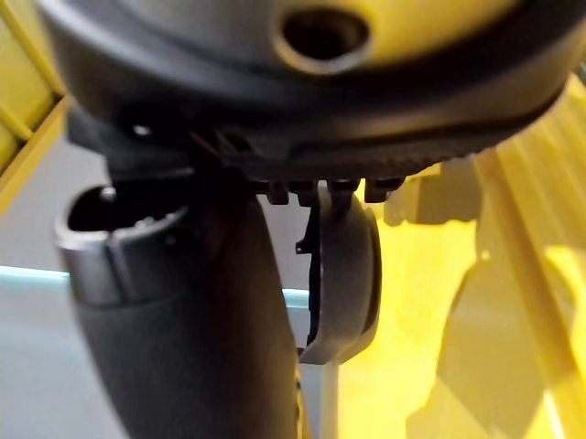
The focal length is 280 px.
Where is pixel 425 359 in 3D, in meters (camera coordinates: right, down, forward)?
(0.065, 0.070, 0.143)

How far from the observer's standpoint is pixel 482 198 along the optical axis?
4.80 inches

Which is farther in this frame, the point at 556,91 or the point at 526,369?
the point at 526,369

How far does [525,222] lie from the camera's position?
0.327ft

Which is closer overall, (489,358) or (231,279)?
(231,279)

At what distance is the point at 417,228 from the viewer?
0.160 m

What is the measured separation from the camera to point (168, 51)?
0.047 m

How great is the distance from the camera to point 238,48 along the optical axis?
0.153 feet

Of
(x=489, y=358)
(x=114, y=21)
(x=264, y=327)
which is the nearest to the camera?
(x=114, y=21)

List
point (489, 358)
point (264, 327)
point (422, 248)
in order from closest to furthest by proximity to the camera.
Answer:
point (264, 327) < point (489, 358) < point (422, 248)

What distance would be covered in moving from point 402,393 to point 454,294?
6.6 centimetres

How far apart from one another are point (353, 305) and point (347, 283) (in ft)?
0.040

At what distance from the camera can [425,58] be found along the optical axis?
0.156ft

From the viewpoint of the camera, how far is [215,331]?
0.190 ft

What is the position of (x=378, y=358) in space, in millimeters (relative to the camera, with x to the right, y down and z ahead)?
(50, 84, 174)

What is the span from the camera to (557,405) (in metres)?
0.076

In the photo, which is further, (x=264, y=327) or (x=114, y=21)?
(x=264, y=327)

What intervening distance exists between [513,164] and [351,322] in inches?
3.97

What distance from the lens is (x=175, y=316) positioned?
5.3cm

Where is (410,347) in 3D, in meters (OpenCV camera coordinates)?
(0.062, 0.068, 0.154)

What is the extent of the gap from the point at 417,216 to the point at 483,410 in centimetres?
9.4

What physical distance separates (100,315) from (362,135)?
0.064m
